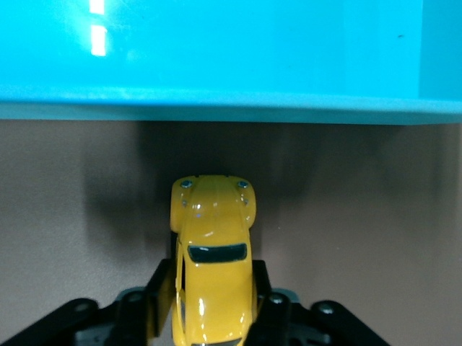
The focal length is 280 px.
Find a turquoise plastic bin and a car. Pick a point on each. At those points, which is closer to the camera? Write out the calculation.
Turquoise plastic bin: at (358, 61), depth ≈ 18.8 cm
Car: at (214, 207), depth ≈ 14.6 cm
Comparison: 14.6 < 18.8
Closer: car
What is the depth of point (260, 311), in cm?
10.8
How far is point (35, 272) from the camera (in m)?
0.15
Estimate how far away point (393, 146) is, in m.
0.20
